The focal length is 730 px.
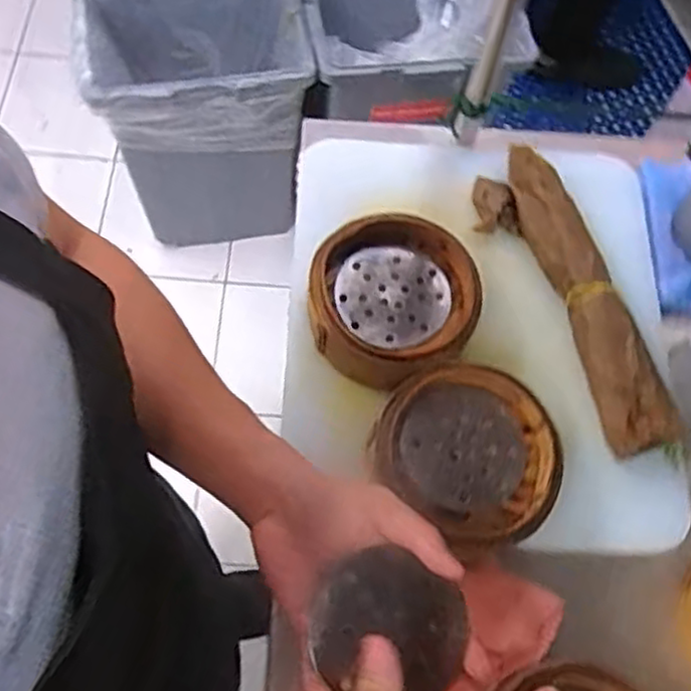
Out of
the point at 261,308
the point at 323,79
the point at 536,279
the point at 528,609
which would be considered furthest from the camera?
the point at 261,308

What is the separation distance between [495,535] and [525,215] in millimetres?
304

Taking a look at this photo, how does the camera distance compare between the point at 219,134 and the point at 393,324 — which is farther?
the point at 219,134

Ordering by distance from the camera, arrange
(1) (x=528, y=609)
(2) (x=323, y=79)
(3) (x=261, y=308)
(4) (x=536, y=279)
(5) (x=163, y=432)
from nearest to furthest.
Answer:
(5) (x=163, y=432)
(1) (x=528, y=609)
(4) (x=536, y=279)
(2) (x=323, y=79)
(3) (x=261, y=308)

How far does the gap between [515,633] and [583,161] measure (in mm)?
463

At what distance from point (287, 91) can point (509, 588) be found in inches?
35.42

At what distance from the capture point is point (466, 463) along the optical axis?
23.20 inches

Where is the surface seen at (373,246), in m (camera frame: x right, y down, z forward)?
(0.026, -0.089, 0.660)

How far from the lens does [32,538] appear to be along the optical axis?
257 mm

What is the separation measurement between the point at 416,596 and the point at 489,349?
25.5 cm

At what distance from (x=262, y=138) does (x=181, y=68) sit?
0.20 metres

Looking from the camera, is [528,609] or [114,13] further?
[114,13]

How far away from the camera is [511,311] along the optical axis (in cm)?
68.9

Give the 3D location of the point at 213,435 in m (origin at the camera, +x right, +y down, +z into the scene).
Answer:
(-0.087, 0.059, 0.481)

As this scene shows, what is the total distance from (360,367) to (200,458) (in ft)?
0.58

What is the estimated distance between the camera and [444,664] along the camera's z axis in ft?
1.49

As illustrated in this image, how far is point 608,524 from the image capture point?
61.1 cm

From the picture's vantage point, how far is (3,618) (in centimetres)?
23.8

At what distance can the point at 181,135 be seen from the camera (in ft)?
4.17

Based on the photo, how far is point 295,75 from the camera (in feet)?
3.90

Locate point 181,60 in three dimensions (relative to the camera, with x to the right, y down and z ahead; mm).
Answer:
(-303, -525, 1327)

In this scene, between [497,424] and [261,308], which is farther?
[261,308]

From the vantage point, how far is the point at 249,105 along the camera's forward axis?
120.3cm
